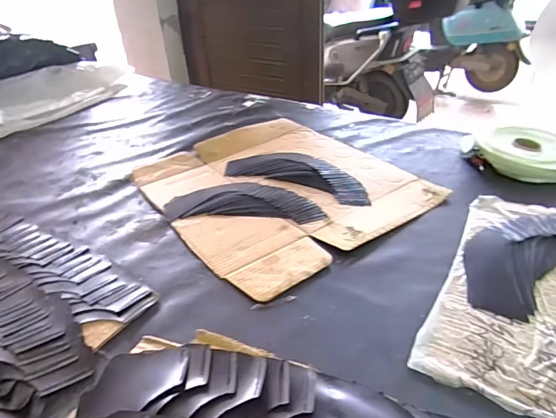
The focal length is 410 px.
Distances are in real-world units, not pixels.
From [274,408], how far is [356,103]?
101.56 inches

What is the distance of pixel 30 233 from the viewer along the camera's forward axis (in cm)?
65.1

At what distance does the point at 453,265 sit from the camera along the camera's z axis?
20.97 inches

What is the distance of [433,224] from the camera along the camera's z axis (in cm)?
61.2

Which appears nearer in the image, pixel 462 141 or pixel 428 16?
pixel 462 141

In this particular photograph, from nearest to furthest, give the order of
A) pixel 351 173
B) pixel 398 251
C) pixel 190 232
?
pixel 398 251 → pixel 190 232 → pixel 351 173

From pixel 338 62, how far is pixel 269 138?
71.53 inches

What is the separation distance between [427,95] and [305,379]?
2588 millimetres

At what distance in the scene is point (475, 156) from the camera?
74.9 cm

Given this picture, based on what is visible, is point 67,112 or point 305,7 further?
point 305,7

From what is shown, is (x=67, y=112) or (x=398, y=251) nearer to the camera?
(x=398, y=251)

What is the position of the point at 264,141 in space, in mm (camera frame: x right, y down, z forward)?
(-29, -149, 906)

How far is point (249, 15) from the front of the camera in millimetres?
2181

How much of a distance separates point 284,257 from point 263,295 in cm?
7.5

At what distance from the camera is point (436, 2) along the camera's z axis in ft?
6.814

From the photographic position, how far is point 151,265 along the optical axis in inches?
22.53

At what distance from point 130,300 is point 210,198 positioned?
0.250m

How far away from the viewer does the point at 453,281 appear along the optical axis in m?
0.507

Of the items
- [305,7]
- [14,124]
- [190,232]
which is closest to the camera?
[190,232]

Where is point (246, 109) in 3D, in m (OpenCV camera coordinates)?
(-0.083, -0.258, 1.063)

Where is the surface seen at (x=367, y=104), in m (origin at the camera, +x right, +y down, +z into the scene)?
(0.596, -0.696, 2.721)

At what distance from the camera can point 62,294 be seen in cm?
52.2

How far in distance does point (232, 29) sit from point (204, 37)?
23.0cm
